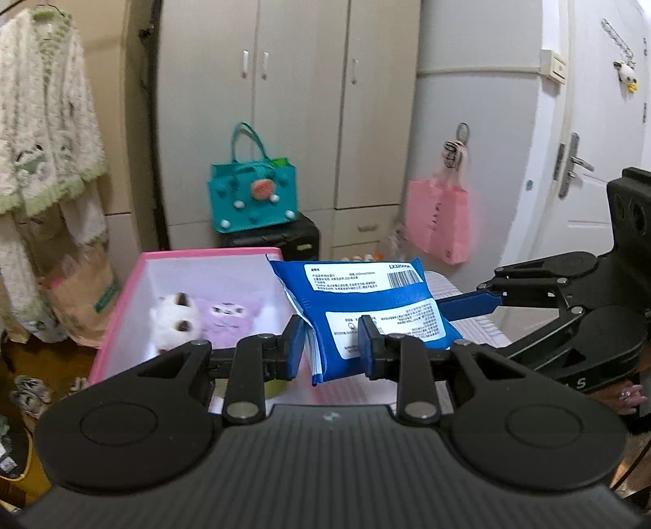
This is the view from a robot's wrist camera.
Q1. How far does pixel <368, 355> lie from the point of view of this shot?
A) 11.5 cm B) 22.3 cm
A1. A) 11.5 cm

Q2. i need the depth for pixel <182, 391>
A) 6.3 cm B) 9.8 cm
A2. A) 6.3 cm

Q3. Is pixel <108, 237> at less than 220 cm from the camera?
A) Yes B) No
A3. A) Yes

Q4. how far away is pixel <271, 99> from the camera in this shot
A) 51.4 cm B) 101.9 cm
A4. B) 101.9 cm

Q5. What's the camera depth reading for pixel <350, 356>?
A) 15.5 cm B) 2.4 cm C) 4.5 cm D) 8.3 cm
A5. A) 15.5 cm

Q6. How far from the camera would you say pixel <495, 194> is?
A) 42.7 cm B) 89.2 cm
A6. B) 89.2 cm

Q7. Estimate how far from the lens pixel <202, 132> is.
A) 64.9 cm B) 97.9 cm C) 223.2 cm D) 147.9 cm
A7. B) 97.9 cm

